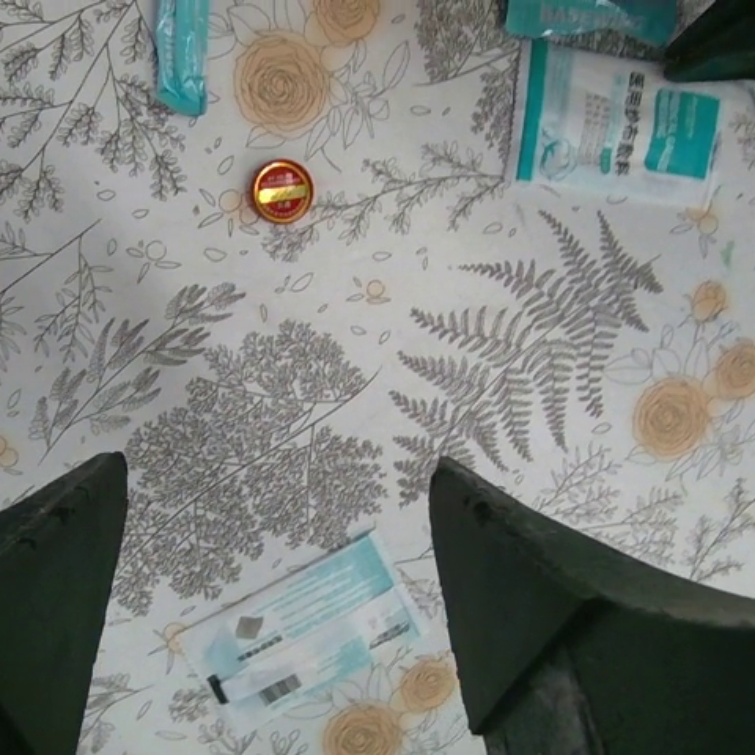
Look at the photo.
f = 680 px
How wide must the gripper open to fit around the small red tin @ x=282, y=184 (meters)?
I'd put it at 0.025 m.

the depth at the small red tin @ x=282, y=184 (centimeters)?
27.4 cm or so.

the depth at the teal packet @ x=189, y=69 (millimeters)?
The teal packet @ x=189, y=69 sits about 263 mm away.

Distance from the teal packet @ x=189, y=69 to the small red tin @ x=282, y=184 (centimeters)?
~5.7 cm

